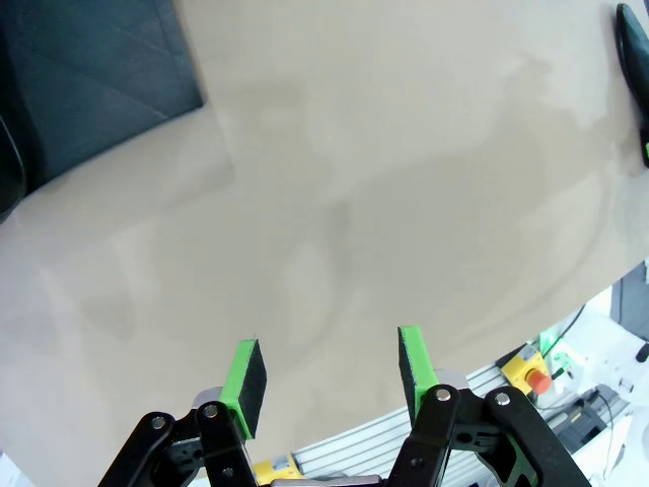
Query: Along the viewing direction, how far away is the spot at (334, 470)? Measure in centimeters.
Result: 61.9
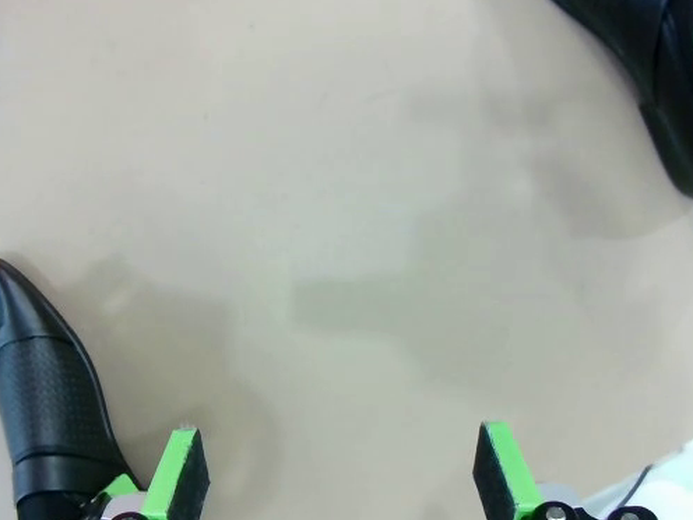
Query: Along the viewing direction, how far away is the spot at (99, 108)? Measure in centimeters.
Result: 29.1
